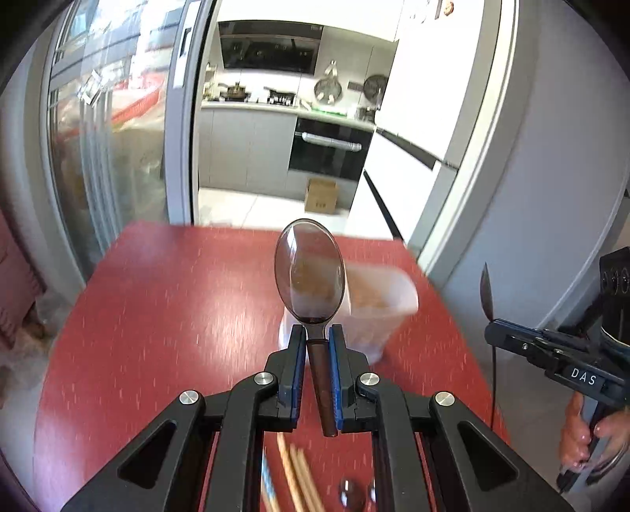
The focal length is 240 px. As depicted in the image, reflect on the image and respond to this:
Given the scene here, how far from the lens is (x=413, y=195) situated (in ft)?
2.293

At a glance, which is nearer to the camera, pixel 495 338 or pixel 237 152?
pixel 495 338

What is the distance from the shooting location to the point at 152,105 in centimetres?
39.9

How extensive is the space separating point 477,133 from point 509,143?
7.8cm

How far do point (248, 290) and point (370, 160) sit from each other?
3.789ft

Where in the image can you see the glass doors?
[110,130]

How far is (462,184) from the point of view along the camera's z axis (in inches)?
17.71

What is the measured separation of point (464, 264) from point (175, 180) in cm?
76.2

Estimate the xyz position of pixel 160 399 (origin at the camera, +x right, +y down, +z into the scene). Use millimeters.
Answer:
(-202, 166, 229)

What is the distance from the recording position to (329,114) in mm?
1577

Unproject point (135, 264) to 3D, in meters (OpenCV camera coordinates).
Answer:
(-0.371, -0.011, 0.393)

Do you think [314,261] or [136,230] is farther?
[136,230]

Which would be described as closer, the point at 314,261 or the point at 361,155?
the point at 314,261

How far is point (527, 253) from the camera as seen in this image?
51.4 centimetres

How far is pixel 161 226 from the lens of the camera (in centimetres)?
50.6

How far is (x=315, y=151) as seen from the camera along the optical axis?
1.753 metres

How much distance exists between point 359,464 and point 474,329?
0.733 m

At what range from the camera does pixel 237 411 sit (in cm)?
6.1
